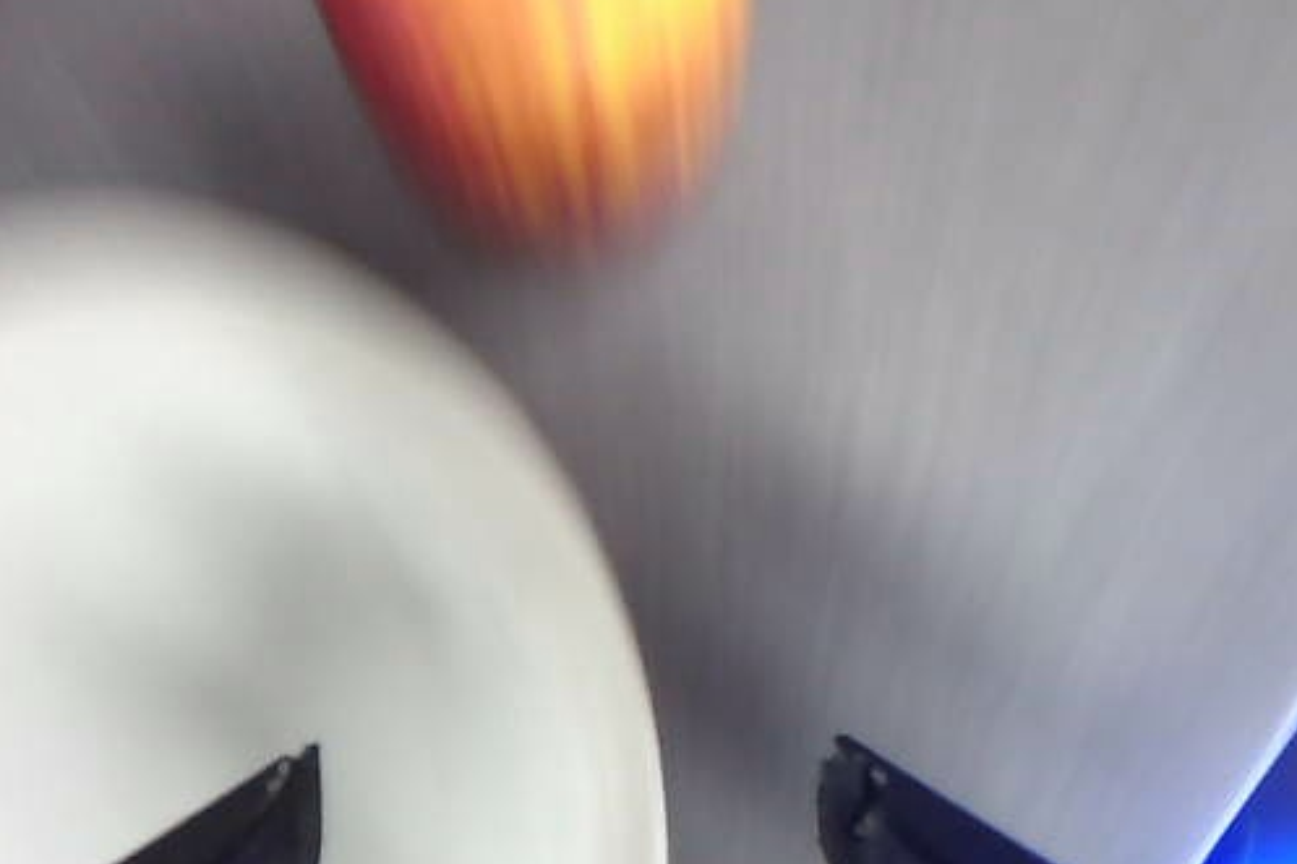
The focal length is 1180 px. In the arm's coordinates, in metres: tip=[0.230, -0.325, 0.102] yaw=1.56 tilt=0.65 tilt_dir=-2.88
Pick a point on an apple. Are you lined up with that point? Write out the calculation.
Apple: at (546, 58)
Where the gripper would land, going straight down: (665, 808)
Offset right in the picture: about -0.008 m
Offset up in the picture: about 0.111 m
Picture right, in the arm's axes = (cos(yaw), sin(yaw)) = (cos(1.56), sin(1.56)) = (0.011, 1.000)
Picture up, in the arm's axes = (-sin(yaw), cos(yaw)) = (-1.000, 0.011)
Move = offset right * picture right + offset up * picture up = -0.008 * (0.011, 1.000) + 0.111 * (-1.000, 0.011) = (-0.111, -0.007) m
Target = tip + move = (0.230, -0.325) + (-0.111, -0.007) = (0.119, -0.332) m
Length of the move = sqrt((-0.111)^2 + (-0.007)^2) = 0.111 m
Lined up (within 0.02 m)? 0.111 >= 0.02, so no
